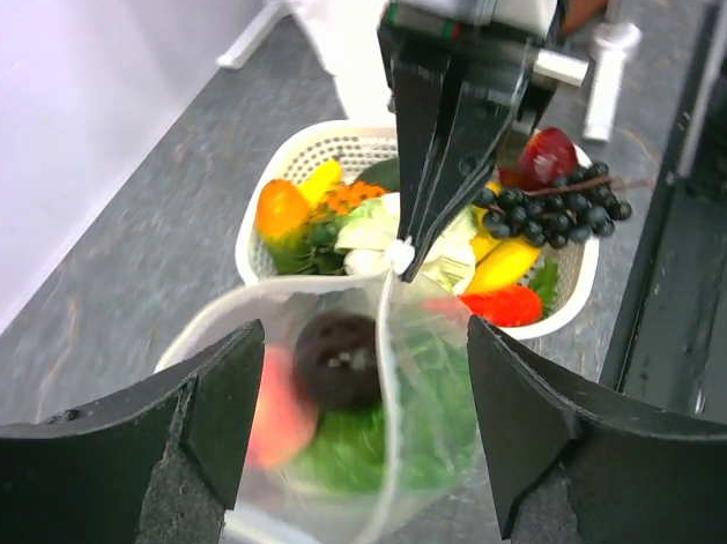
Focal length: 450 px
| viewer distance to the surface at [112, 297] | 0.601 m |
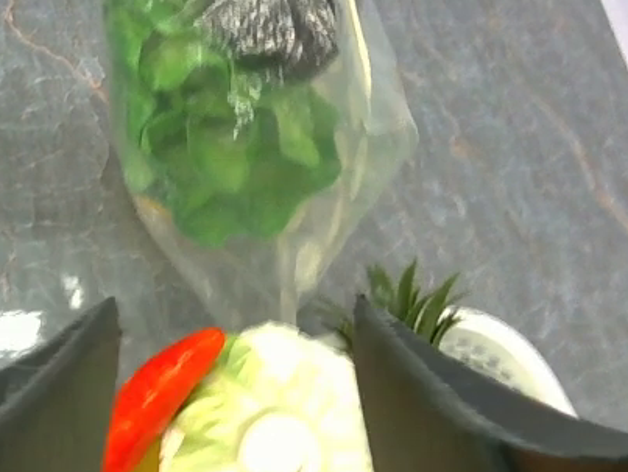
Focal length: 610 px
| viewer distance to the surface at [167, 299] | 0.396 m |
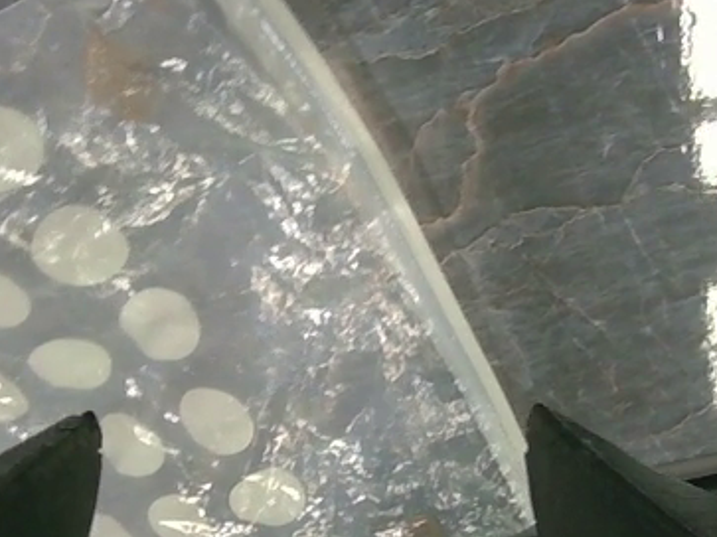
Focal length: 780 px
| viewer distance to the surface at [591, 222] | 0.252 m |
